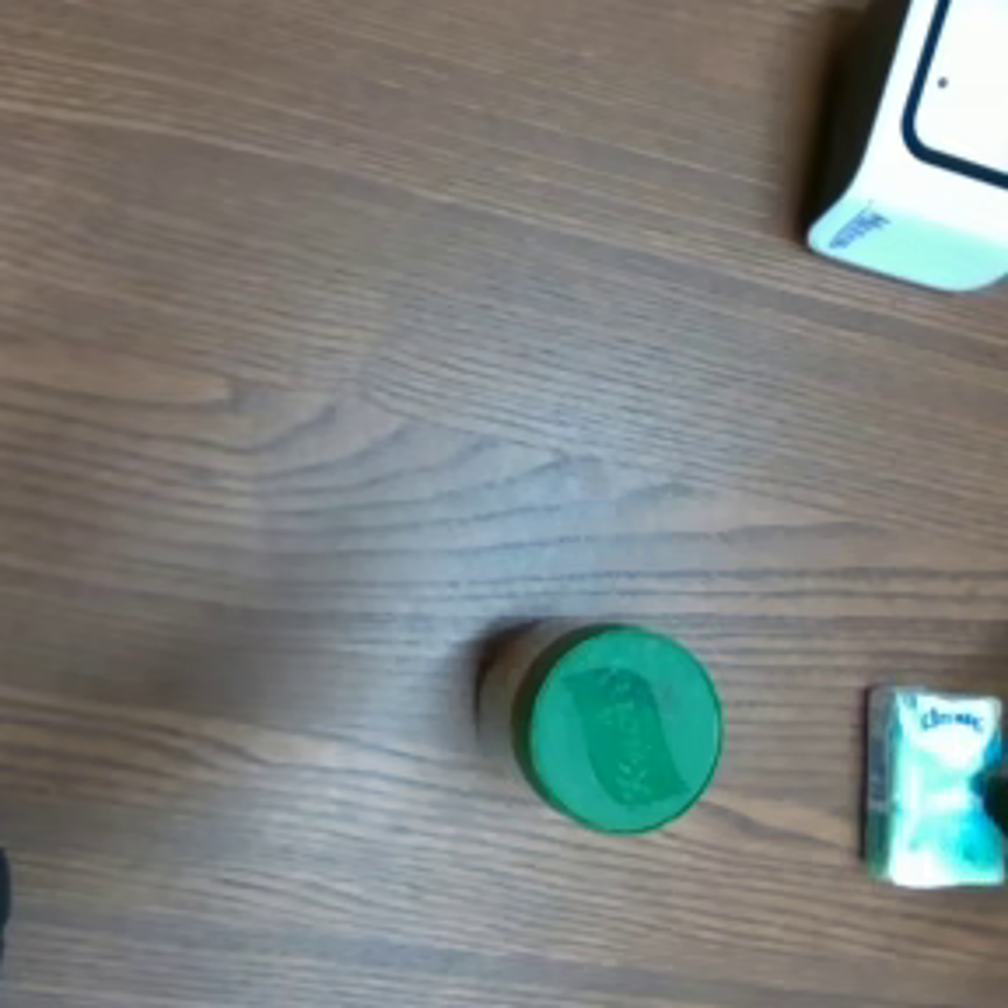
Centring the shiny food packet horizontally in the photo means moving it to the left.
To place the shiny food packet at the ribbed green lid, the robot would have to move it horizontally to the left in the image.
